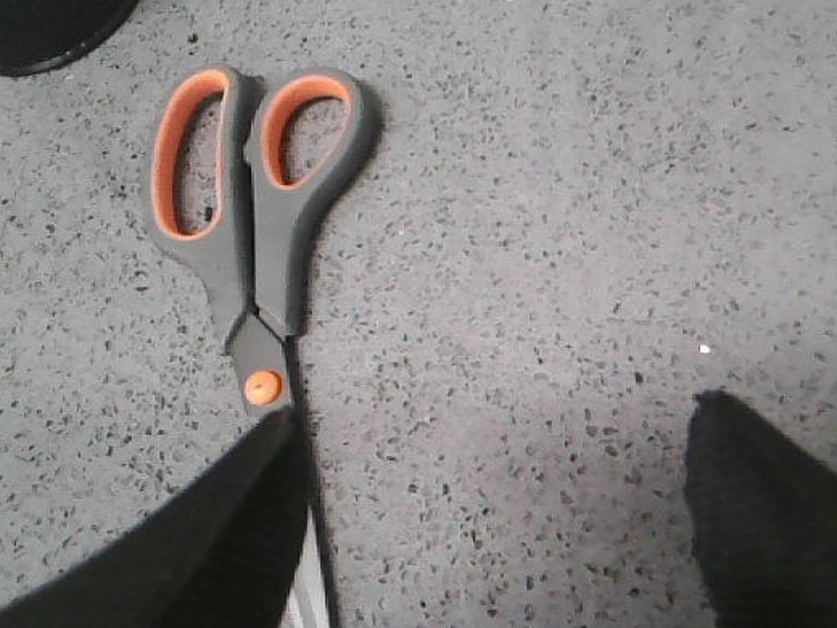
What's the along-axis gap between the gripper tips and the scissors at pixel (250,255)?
0.13 m
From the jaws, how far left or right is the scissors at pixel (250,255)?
0.08 m left
